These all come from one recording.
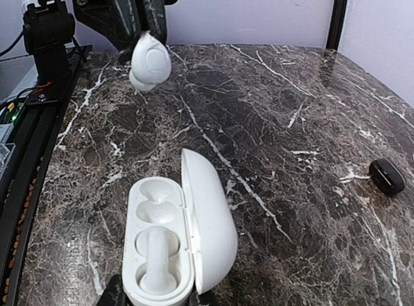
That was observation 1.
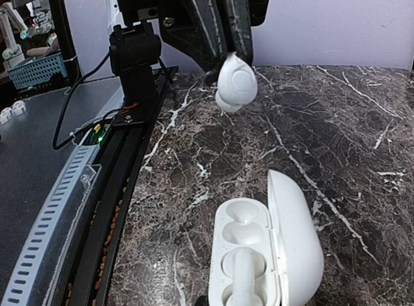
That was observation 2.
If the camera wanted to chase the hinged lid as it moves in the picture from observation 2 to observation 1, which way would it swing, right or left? left
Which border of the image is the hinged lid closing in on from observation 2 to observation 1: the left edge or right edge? left edge
